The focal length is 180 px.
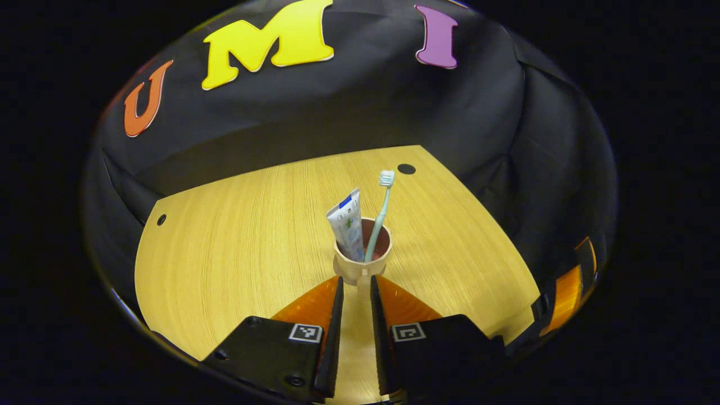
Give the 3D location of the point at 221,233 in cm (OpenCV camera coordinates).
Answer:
(-24.9, 5.4, 25.7)

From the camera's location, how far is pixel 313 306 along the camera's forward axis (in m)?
0.084

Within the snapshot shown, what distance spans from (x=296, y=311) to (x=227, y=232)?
274mm

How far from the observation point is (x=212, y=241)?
0.801ft

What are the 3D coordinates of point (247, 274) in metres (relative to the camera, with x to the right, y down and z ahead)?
(-0.168, 0.116, 0.218)

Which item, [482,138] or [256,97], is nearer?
[256,97]

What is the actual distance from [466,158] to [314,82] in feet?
1.432

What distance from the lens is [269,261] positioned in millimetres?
236

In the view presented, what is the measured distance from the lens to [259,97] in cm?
20.4

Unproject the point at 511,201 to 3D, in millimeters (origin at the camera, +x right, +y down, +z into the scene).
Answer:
(471, -22, 401)

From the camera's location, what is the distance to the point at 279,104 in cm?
23.6

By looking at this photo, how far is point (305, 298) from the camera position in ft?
0.309

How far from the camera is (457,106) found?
0.335 m

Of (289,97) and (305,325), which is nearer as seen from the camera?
(305,325)

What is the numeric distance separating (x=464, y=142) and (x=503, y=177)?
0.569ft

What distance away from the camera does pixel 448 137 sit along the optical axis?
1.269 feet

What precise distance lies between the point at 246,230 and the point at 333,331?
273 mm

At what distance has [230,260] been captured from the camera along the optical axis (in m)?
0.229

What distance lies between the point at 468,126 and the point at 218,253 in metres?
0.640

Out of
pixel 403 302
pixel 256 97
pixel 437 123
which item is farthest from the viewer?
pixel 437 123

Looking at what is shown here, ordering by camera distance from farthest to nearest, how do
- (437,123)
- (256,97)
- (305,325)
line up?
1. (437,123)
2. (256,97)
3. (305,325)

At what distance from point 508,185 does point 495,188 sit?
4.8 cm
